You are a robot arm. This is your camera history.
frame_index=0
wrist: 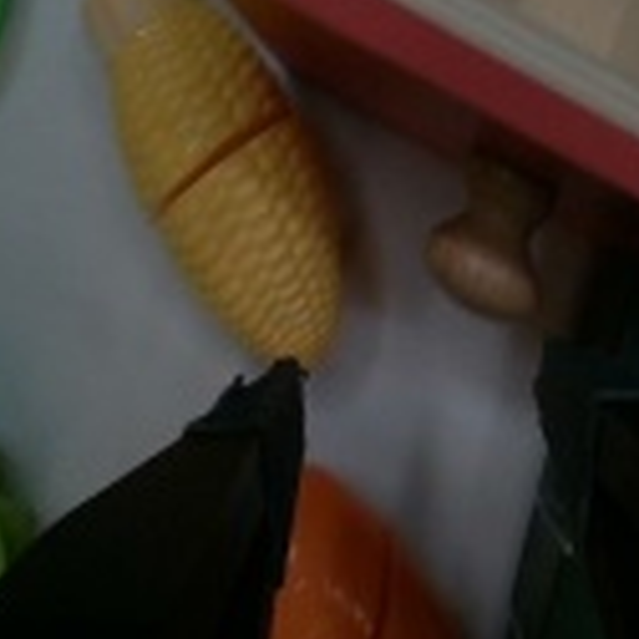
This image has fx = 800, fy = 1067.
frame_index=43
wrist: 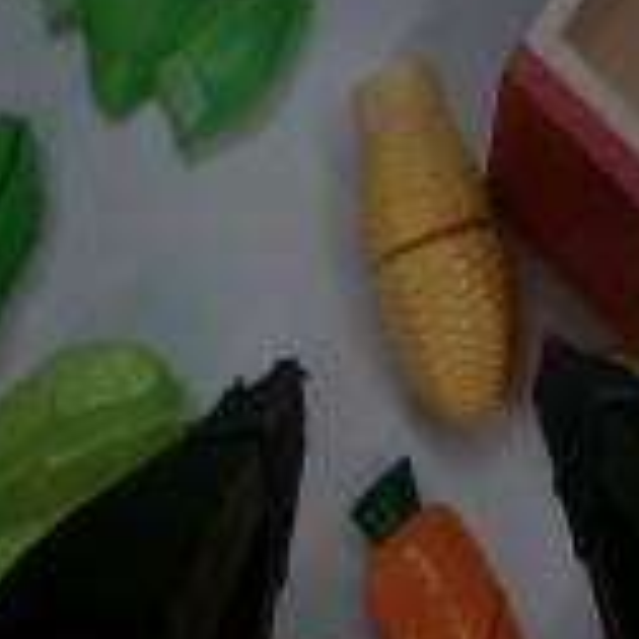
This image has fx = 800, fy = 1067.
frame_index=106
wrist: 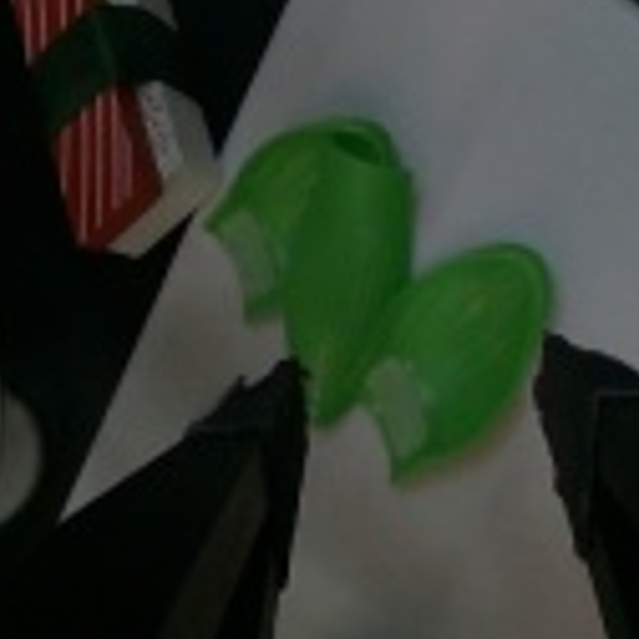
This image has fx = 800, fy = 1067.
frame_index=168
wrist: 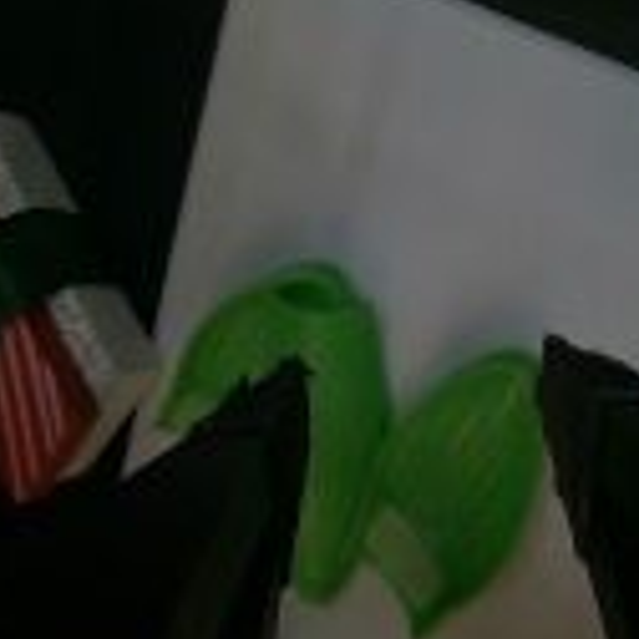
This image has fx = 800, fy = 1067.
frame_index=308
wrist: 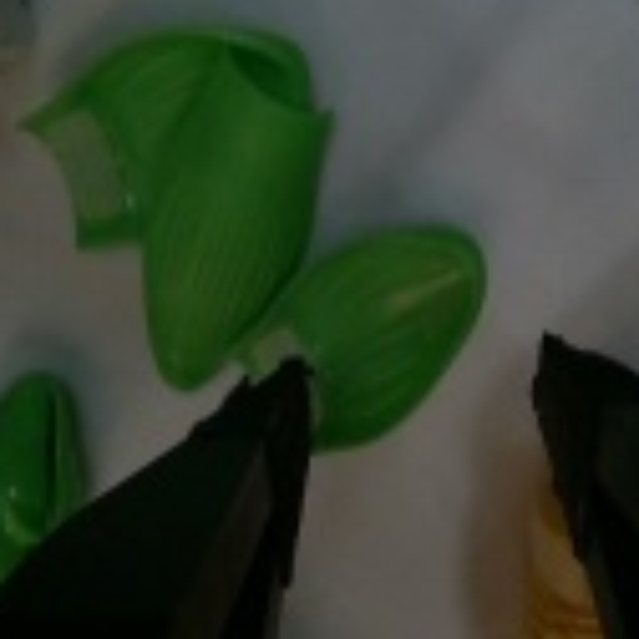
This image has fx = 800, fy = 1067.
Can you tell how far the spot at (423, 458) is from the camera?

0.191 m

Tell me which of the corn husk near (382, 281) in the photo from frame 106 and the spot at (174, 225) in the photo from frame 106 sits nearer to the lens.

The corn husk near (382, 281) in the photo from frame 106

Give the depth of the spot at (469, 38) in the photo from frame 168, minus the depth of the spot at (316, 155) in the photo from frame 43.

-0.072 m

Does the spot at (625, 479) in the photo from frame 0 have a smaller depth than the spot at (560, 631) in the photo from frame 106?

Yes

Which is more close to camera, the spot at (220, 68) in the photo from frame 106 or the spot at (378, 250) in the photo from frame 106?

The spot at (378, 250) in the photo from frame 106

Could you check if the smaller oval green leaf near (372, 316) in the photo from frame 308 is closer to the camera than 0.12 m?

No

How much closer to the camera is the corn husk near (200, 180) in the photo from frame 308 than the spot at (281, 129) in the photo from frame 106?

0.072 m

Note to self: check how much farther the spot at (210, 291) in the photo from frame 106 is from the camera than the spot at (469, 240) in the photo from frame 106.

0.036 m

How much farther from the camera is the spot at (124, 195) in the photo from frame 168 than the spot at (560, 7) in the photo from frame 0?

0.036 m

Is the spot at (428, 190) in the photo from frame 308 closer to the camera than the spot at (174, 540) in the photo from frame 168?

No

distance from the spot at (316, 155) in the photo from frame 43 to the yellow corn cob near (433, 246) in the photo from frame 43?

0.061 m

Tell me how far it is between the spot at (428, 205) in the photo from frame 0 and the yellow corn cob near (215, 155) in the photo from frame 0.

0.055 m

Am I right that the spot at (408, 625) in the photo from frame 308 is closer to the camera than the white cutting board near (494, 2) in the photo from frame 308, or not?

No

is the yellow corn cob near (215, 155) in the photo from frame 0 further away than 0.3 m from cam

No

